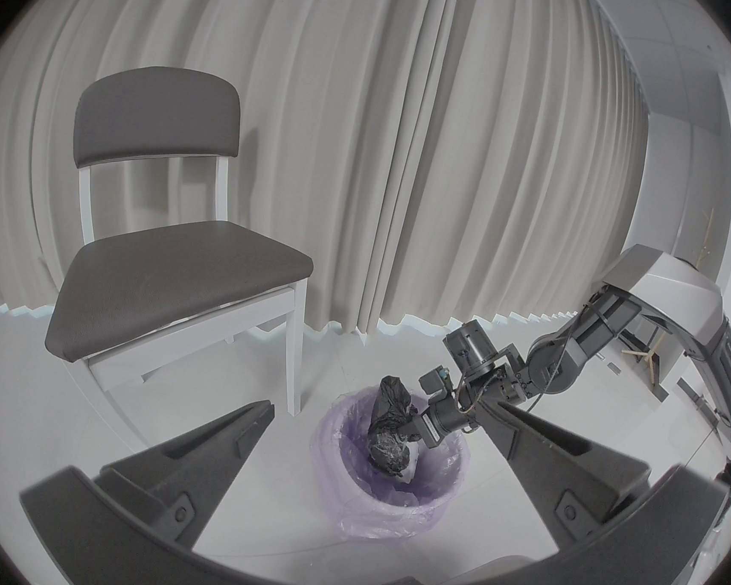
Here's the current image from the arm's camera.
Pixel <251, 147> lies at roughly 0.542 m from the camera.
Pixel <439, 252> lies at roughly 0.927 m from the camera.
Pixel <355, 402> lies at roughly 0.369 m from the camera.
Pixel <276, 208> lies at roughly 0.606 m from the camera.
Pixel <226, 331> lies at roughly 0.279 m from the camera.
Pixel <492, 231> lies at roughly 0.909 m from the camera.
